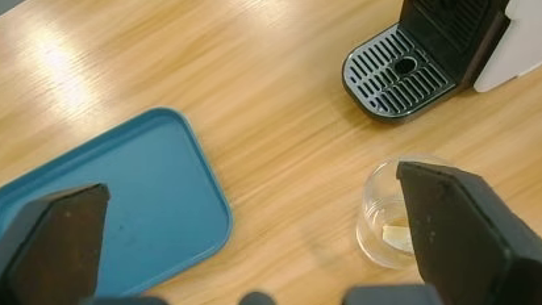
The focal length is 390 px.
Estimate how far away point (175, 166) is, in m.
0.39
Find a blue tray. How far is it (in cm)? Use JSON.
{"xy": [169, 216], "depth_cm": 37.5}
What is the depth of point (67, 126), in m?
0.43
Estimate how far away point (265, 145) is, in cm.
38.2
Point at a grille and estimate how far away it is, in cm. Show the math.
Position in the image: (391, 75)
Opposite edges: (362, 45), (420, 108)
Span in the image = √((420 − 362)² + (108 − 45)²) = 86 px
Physical span ≈ 8.1 cm
Distance = focal length × physical span / span in the image = 390 × 8.1 / 86 = 36.7 cm
